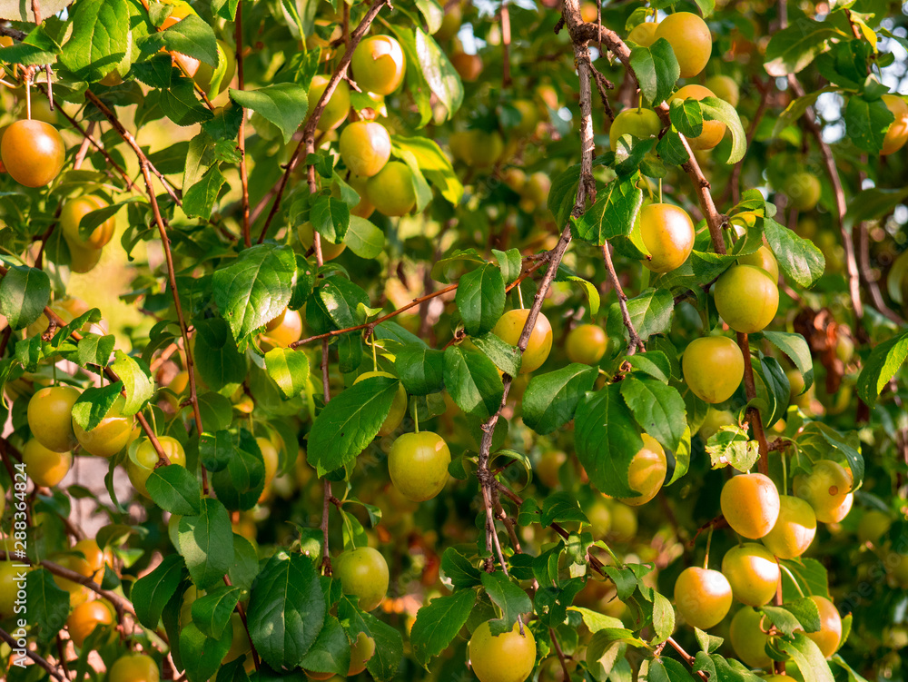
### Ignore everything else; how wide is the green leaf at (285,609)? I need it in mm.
31 millimeters

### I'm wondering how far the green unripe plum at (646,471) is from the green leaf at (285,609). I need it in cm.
16 centimeters

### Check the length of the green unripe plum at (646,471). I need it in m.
0.03 meters

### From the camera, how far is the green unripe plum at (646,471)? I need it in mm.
465 millimeters

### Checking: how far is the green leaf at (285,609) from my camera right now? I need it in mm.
488 millimeters

